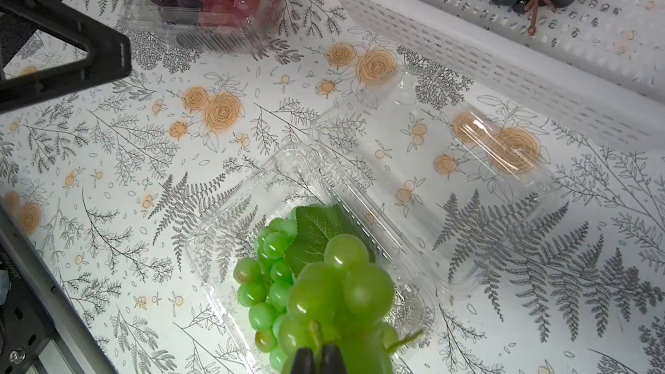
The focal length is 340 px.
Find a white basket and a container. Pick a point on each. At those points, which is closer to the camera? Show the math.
White basket: pixel (654, 67), depth ≈ 27.7 cm
Container: pixel (336, 169), depth ≈ 32.4 cm
Depths: 27.7 < 32.4
Closer: white basket
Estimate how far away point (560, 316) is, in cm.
24.9
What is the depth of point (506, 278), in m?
0.265
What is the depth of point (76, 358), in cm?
33.4
